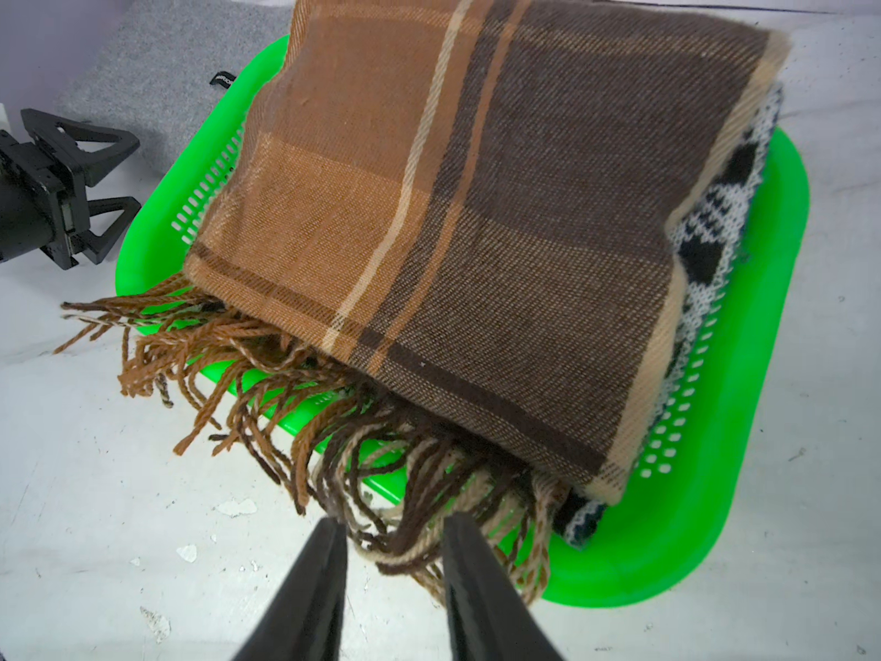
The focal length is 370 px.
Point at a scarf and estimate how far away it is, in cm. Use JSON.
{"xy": [431, 265], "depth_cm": 20.6}
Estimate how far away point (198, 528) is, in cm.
28.8
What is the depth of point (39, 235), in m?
0.319
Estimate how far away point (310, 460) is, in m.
0.189
